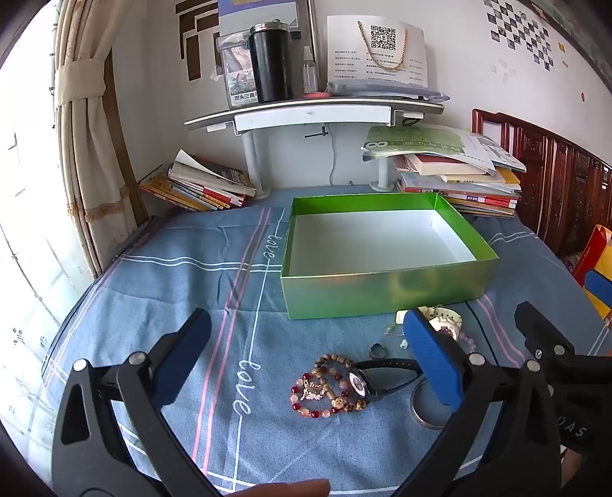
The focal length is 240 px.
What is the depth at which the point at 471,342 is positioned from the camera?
0.21 m

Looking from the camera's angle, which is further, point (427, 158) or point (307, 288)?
point (427, 158)

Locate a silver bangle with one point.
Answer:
(419, 418)

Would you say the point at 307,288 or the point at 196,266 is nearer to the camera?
the point at 307,288

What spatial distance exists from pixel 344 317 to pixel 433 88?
2.177ft

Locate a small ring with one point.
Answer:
[377, 349]

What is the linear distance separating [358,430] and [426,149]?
1.373ft

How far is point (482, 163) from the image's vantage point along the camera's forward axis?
318mm

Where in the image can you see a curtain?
(84, 126)

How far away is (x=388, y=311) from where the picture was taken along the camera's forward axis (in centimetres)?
27.3

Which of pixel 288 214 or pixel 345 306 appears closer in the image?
pixel 345 306

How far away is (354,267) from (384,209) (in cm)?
13.6

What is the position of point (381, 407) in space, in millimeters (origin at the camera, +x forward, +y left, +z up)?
(179, -73, -160)

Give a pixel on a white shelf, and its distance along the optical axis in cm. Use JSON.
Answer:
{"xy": [314, 111], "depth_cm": 31.6}

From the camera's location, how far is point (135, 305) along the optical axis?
0.31 m

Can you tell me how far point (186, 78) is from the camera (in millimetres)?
492

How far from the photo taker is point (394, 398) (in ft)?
0.60

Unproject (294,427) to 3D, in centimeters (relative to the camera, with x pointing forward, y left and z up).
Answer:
(17.1, 1.0, -17.4)

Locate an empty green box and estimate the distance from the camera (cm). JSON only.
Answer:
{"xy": [383, 291], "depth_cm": 25.1}

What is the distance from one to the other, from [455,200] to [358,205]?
0.25 metres

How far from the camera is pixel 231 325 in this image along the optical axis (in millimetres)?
282

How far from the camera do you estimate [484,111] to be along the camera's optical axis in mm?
493

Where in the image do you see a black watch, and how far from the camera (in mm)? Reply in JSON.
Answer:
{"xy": [367, 382], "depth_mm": 177}
